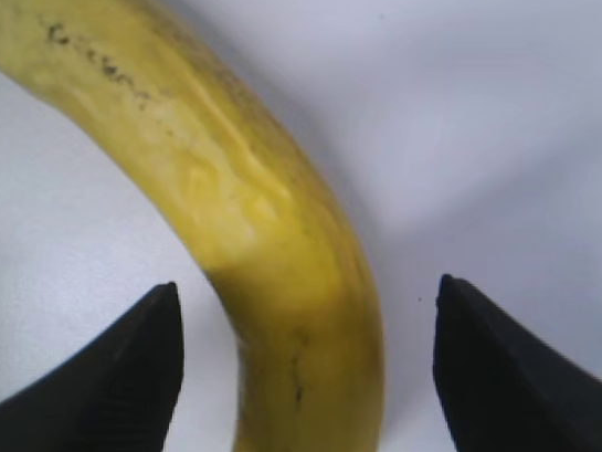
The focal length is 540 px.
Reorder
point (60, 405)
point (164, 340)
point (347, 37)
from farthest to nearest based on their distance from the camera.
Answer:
point (347, 37), point (164, 340), point (60, 405)

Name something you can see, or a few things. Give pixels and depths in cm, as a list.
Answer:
- curved yellow banana (256, 227): 10.8 cm

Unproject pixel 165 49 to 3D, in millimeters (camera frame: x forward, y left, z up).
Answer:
(111, 28, 36)

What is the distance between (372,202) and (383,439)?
0.222 feet

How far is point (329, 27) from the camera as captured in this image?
0.493ft

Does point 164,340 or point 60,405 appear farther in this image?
point 164,340

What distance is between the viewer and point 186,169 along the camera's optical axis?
109 millimetres

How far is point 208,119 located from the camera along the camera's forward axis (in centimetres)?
10.9

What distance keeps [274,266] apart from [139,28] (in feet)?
0.19

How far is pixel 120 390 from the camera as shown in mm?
87

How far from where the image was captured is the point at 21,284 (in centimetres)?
15.2

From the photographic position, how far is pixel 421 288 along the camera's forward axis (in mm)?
156

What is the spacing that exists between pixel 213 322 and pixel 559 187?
0.348ft

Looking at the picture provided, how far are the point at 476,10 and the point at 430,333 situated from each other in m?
0.09

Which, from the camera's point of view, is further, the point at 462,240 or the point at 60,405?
the point at 462,240

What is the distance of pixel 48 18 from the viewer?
0.364ft

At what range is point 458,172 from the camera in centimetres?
15.4

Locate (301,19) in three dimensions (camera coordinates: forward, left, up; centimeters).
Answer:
(15.0, 0.0, 5.8)
